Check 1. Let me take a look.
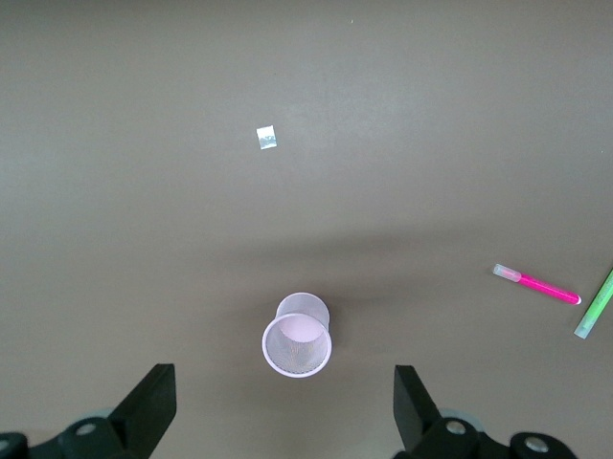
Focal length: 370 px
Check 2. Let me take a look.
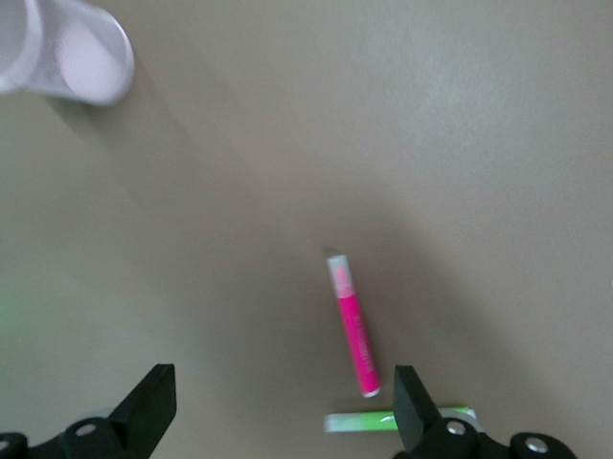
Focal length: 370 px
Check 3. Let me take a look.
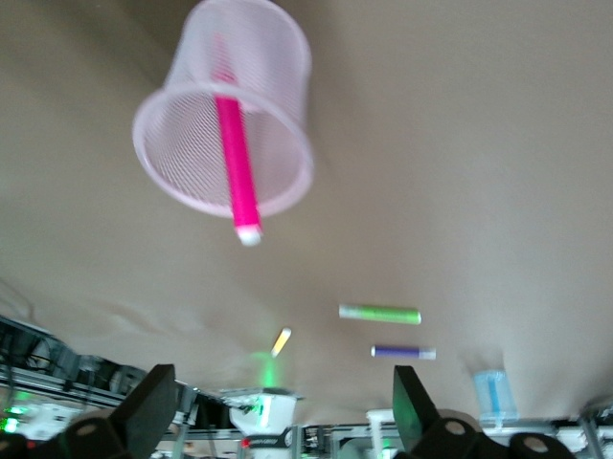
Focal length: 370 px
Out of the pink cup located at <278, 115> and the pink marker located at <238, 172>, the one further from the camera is the pink marker.
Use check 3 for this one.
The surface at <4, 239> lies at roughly 0.439 m from the camera.
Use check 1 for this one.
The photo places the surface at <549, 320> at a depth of 0.550 m.
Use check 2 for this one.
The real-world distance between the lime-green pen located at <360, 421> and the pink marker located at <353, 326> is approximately 0.095 m.
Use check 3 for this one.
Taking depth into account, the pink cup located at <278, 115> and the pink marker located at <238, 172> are 0.054 m apart.
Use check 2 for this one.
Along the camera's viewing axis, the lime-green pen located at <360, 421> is 0.343 m out.
